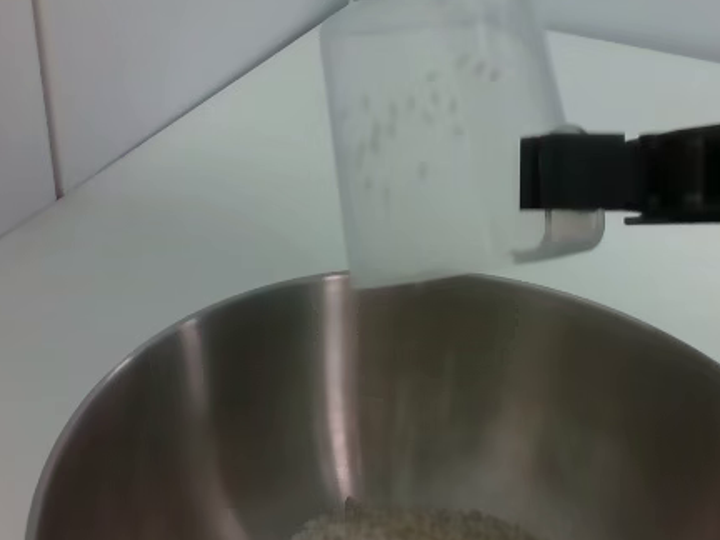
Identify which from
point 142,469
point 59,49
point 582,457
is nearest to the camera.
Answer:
point 142,469

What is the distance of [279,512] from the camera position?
0.370 metres

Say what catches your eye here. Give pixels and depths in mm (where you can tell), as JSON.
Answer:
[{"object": "tiled wall", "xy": [110, 19], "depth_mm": 564}, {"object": "bowl", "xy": [194, 420], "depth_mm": 347}, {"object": "grain cup", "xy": [440, 134]}]

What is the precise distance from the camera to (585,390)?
1.250 ft

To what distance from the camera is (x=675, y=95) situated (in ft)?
2.380

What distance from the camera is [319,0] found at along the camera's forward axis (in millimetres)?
812

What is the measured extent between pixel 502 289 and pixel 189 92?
0.345m

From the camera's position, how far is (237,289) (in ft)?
1.656

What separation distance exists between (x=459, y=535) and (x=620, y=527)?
2.24 inches

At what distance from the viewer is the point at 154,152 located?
0.619 metres

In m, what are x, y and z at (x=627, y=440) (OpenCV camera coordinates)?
(0.095, 0.061, 0.372)

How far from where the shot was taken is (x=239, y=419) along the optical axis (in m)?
0.362

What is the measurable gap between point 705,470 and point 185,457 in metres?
0.175

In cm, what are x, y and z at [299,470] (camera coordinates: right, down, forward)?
(-2.3, 7.5, 37.9)

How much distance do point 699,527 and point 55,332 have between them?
11.28 inches

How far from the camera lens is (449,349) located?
39.2cm

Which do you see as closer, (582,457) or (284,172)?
(582,457)

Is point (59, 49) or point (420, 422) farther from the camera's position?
point (59, 49)
